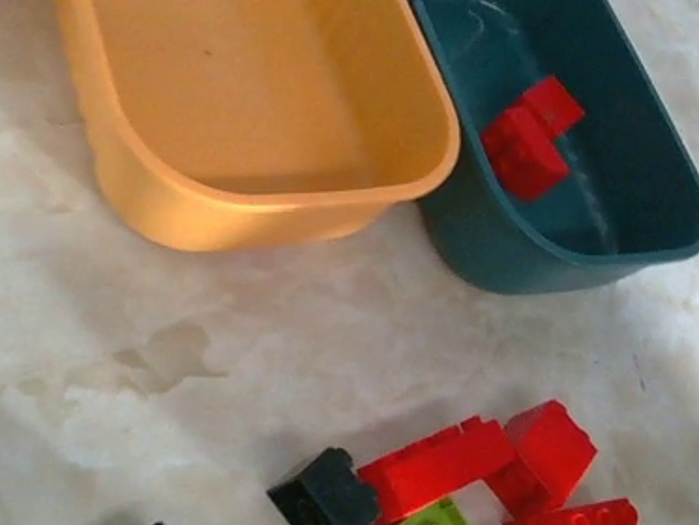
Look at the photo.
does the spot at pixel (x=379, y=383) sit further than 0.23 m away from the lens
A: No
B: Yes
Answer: B
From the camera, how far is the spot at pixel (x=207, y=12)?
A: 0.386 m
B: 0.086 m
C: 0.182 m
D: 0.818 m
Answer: A
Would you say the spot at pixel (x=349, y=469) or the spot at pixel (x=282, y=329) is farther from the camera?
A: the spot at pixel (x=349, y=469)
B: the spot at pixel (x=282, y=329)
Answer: B
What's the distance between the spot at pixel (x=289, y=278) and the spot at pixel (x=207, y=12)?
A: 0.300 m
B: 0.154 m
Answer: B
